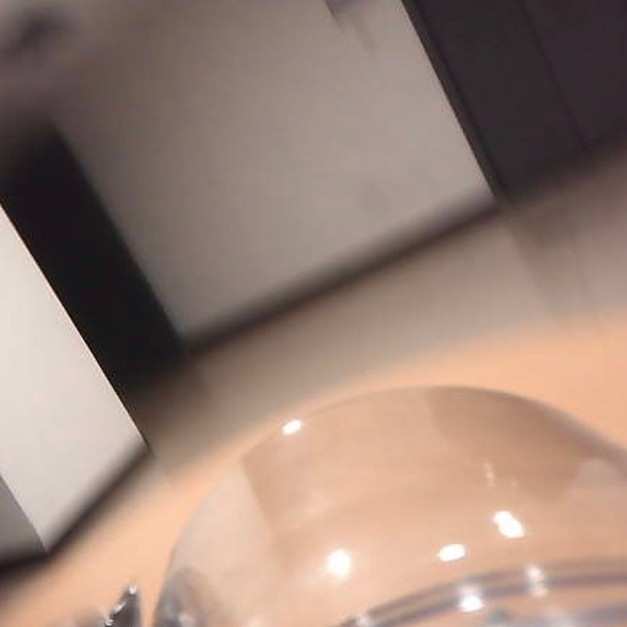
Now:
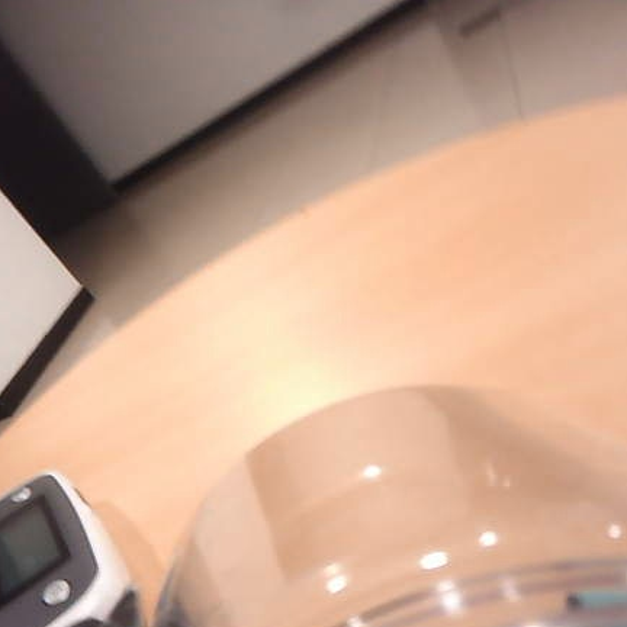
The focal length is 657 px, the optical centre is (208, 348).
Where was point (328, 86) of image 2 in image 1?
[402, 279]
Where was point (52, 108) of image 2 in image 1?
[142, 273]
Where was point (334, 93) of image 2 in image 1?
[407, 286]
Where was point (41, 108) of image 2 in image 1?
[132, 272]
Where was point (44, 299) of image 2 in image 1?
[105, 447]
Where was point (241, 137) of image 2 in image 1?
[314, 316]
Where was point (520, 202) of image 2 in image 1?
[578, 405]
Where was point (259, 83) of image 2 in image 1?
[335, 270]
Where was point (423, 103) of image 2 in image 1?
[495, 304]
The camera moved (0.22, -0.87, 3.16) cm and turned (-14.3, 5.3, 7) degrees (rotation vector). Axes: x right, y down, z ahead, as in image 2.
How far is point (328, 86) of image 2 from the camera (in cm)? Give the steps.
Match in image 1: (402, 279)
Lens distortion: small
Without the rotation = (402, 279) rotated by (14.3, -5.3, -7) degrees = (327, 88)
Shift in y = 88 - 86 = 2 px, too small to triangulate
Estimated depth: about 457.9 cm
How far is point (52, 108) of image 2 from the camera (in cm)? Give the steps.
Match in image 1: (142, 273)
Lens distortion: small
Without the rotation = (142, 273) rotated by (14.3, -5.3, -7) degrees = (54, 110)
Shift in x = 54 - 52 = 2 px, too small to triangulate
Estimated depth: about 557.7 cm
